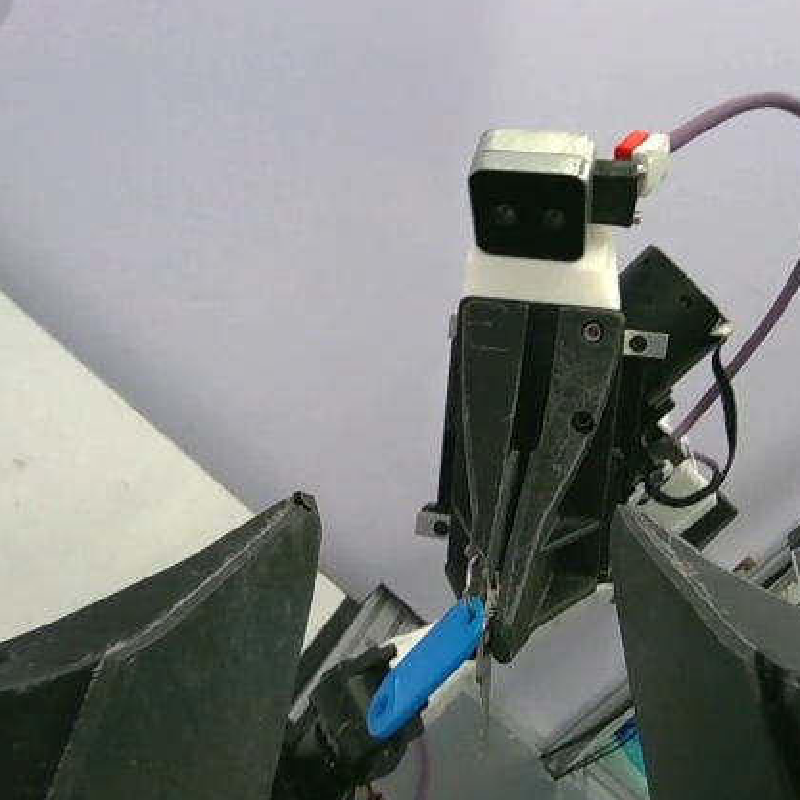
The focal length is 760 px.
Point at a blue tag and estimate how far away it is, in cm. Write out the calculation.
Position in the image: (453, 637)
Opposite edges: (369, 729), (483, 607)
Size in pixels = √((483 - 369)² + (729 - 607)²) = 167 px
Actual size ≈ 4.8 cm
Distance = focal length · actual size / size in pixels = 760 · 4.8 / 167 = 21.8 cm
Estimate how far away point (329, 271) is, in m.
0.82
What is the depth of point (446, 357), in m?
0.82
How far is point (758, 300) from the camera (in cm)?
74.8
